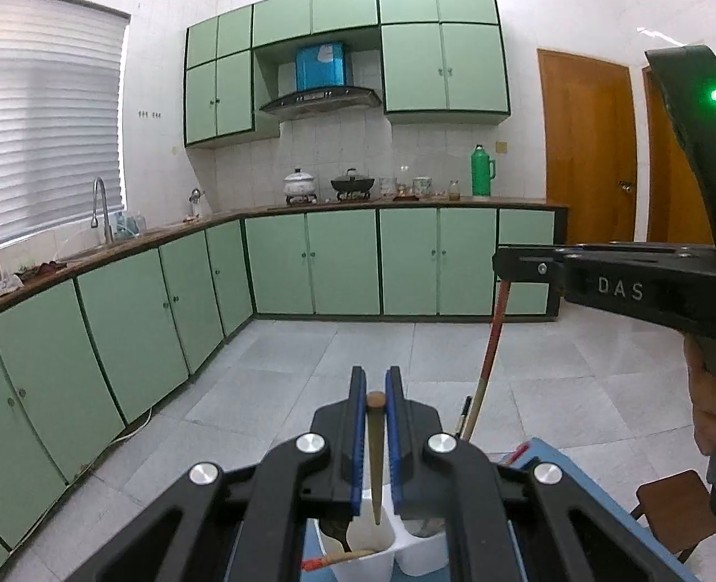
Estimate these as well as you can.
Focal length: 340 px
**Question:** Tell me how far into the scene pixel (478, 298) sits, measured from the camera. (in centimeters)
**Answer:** 210.4

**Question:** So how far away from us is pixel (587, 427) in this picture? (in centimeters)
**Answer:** 109.0

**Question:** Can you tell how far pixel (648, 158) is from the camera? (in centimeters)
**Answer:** 193.2

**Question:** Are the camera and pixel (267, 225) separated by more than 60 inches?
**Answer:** yes

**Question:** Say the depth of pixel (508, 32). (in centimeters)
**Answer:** 191.8

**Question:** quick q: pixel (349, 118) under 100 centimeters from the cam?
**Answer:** no

